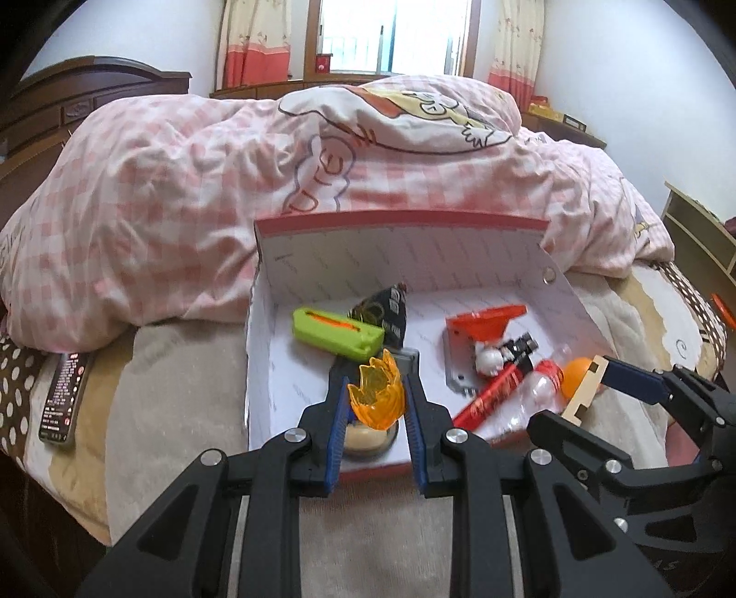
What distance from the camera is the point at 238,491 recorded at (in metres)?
0.063

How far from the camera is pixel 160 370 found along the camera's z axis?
0.198 metres

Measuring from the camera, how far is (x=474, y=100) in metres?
0.451

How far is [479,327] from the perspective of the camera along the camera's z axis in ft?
0.691

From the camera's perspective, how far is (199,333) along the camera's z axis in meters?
0.234

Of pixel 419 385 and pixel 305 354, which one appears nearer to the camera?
pixel 419 385

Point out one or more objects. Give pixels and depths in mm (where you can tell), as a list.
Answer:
- round jar (370, 442): 155 mm
- orange funnel (488, 320): 199 mm
- red-rimmed white cardboard box (400, 221): 216 mm
- phone (62, 398)
- green case (338, 334): 197 mm
- pink checked duvet (184, 207): 191 mm

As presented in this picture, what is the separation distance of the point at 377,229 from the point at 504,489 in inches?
7.72

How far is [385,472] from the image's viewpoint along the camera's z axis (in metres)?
0.139

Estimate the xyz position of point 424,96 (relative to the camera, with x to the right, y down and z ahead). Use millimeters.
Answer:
(62, -262, 273)

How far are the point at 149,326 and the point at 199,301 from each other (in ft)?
0.244

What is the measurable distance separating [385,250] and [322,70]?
8.914ft

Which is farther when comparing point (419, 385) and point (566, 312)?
point (566, 312)

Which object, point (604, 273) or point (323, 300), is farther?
point (604, 273)

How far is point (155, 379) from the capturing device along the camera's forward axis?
0.190m

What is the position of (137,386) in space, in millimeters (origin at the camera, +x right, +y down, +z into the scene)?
(-214, 70, 180)

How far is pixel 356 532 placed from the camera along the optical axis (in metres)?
0.131

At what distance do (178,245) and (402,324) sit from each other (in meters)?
0.208
